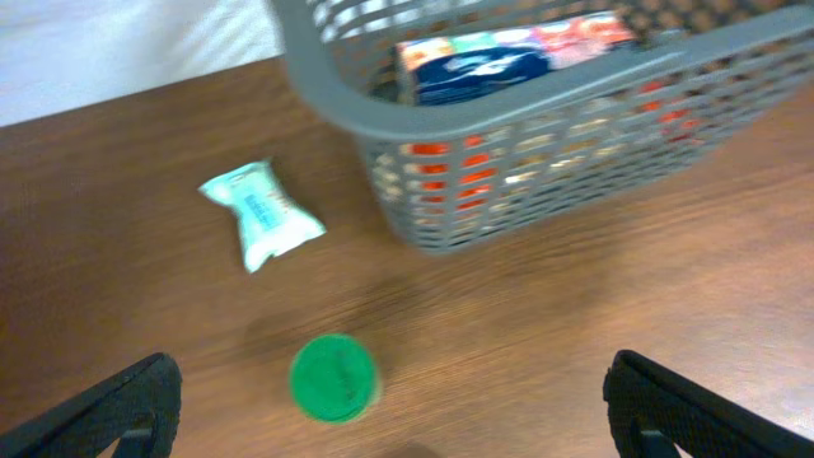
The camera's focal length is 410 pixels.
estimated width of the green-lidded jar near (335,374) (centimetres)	6.8
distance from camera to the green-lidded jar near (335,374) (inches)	12.7
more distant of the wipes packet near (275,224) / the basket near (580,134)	wipes packet
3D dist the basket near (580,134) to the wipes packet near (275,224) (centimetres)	31.6
